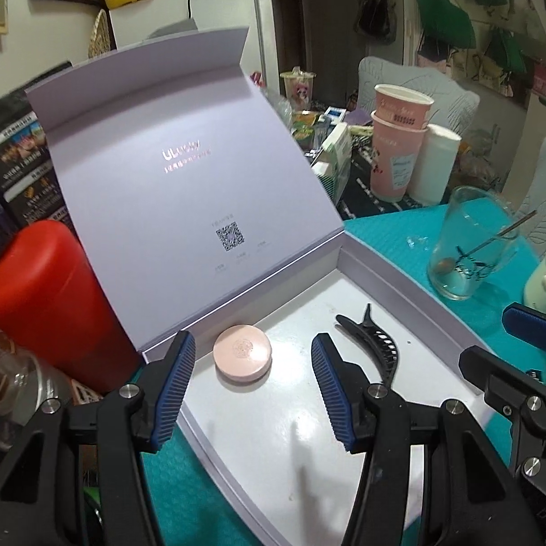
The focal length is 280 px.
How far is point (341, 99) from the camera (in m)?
2.468
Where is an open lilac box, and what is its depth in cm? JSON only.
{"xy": [436, 312], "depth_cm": 20.2}
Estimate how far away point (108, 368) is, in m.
0.207
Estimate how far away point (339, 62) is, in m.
2.217
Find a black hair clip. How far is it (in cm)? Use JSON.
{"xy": [378, 344], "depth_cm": 21.9}
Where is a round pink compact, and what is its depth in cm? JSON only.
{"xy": [243, 360], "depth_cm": 22.0}
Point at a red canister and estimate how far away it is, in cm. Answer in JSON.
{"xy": [45, 295], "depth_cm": 14.5}
